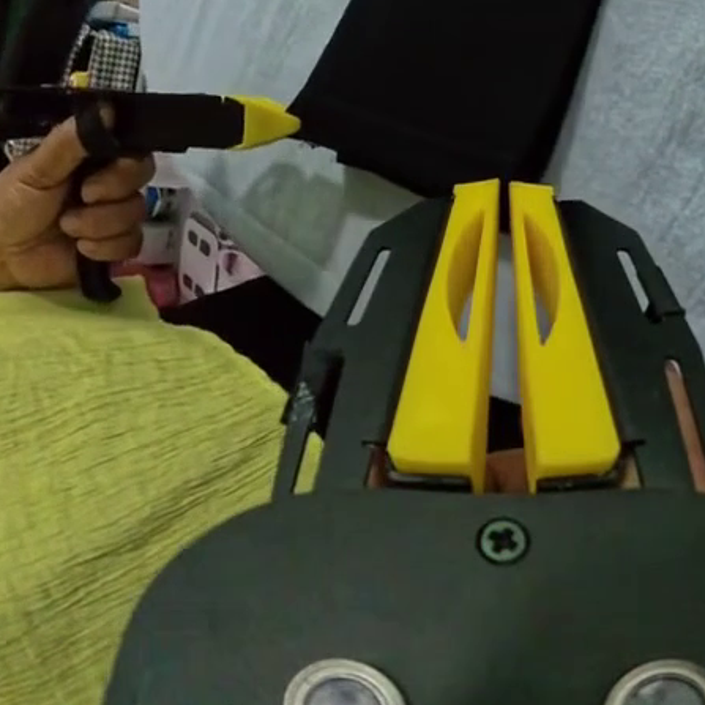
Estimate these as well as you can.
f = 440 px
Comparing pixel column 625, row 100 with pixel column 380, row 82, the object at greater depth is pixel column 380, row 82.
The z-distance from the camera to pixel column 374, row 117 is twenty-eight centimetres.
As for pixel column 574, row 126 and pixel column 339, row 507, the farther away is pixel column 574, row 126.
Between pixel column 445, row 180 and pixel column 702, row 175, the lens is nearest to pixel column 702, row 175.
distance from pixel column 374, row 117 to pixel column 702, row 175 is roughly twenty-two centimetres
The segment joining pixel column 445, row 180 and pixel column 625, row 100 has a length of twelve centimetres.
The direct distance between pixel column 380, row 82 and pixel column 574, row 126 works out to fourteen centimetres.
